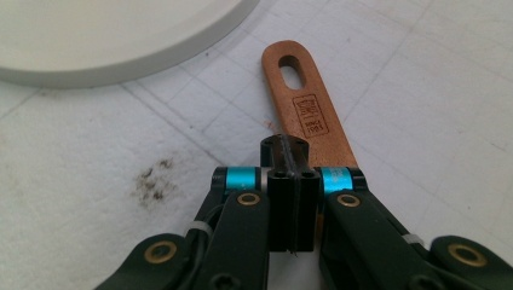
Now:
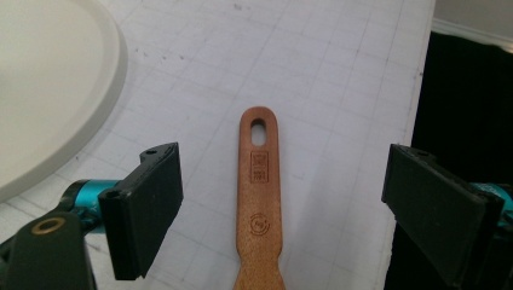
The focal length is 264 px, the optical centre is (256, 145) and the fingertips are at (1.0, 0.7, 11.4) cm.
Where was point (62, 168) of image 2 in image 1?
[188, 62]
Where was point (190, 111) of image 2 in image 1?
[352, 33]
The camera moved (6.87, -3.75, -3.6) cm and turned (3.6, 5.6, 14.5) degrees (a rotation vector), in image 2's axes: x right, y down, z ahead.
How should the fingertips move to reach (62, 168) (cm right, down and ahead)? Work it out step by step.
Match in image 1: (188, 62)
Lens distortion: small
With the camera's turn undone = (188, 62) rotated by (-3.6, -5.6, -14.5) degrees = (144, 100)
Parallax in x = 144 - 62 = 82 px
Pixels from centre = 144 - 256 = -112 px
Depth = (focal length × move right - pixels from centre × move ahead) / parallax = (264 × 6.87 - (-112) × (-3.6)) / 82 = (1813.68 - 403.2) / 82 = 1410.48 / 82 = 17.2 cm
Right of the camera ≈ -12.8 cm
Down from the camera ≈ 1.6 cm
Offset = (right, down, depth) - fingertips = (-12.8, 1.6, 17.2) - (1.0, 0.7, 11.4) = (-13.8, 0.9, 5.8) cm
Between the fingers? no
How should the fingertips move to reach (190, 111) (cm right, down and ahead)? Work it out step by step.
Match in image 1: (352, 33)
Lens distortion: small
With the camera's turn undone = (352, 33) rotated by (-3.6, -5.6, -14.5) degrees = (295, 38)
Parallax in x = 295 - 190 = 105 px
Pixels from centre = 295 - 256 = 39 px
Depth = (focal length × move right - pixels from centre × move ahead) / parallax = (264 × 6.87 - 39 × (-3.6)) / 105 = (1813.68 - (-140.4)) / 105 = 1954.08 / 105 = 18.6 cm
Right of the camera = (x - centre x) × depth / focal length = (190 - 256) × 18.6 / 264 = -4.7 cm
Down from the camera = (y - centre y) × depth / focal length = (111 - 145) × 18.6 / 264 = -2.4 cm
Offset = (right, down, depth) - fingertips = (-4.7, -2.4, 18.6) - (1.0, 0.7, 11.4) = (-5.7, -3.1, 7.2) cm
Between the fingers? no
